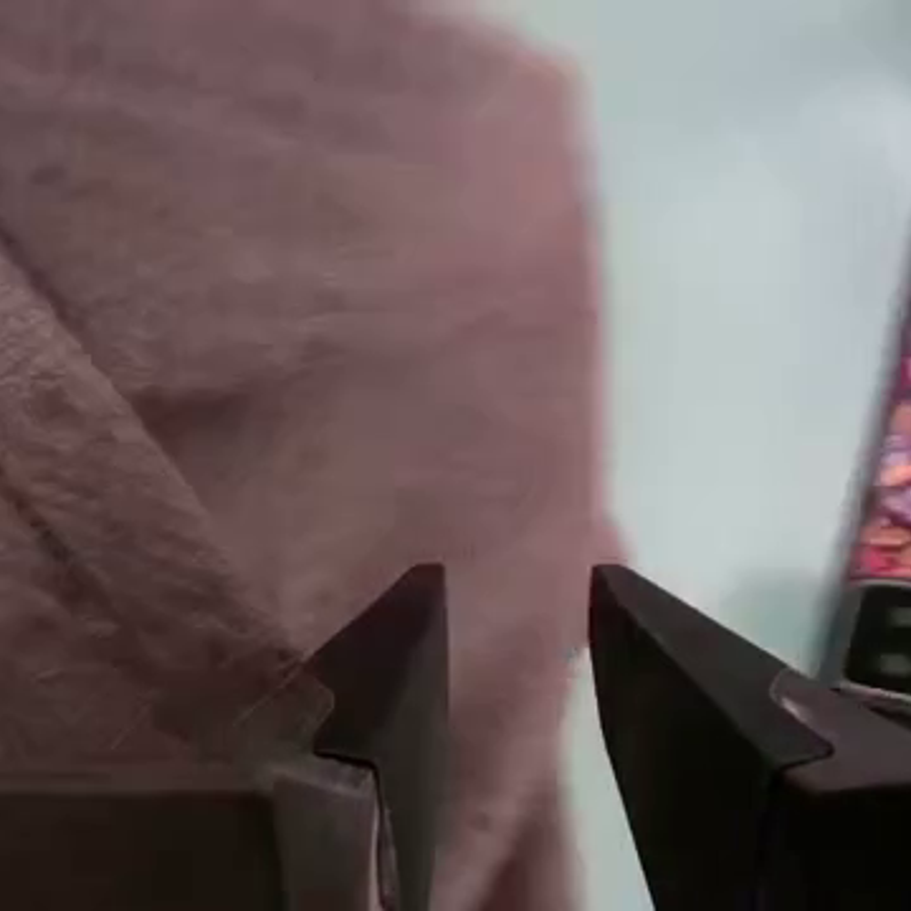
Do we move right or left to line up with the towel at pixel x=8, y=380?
Easy: left.
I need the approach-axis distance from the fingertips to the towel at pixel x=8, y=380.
About 0.9 centimetres.
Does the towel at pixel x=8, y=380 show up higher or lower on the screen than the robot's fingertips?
The towel at pixel x=8, y=380 is higher in the image.
